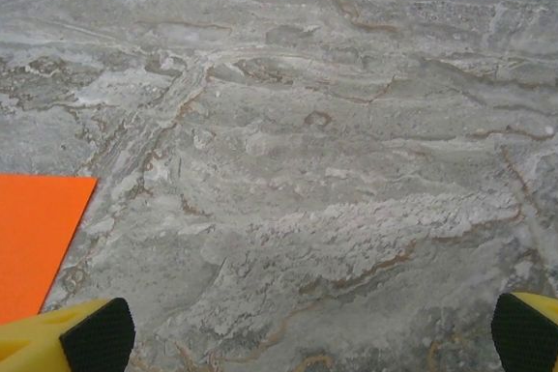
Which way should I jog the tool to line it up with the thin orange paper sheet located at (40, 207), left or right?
Left, judging by the image.

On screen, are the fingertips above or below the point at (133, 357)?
In the image, the fingertips are above the point at (133, 357).

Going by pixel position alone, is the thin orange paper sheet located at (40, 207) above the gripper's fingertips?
Yes.

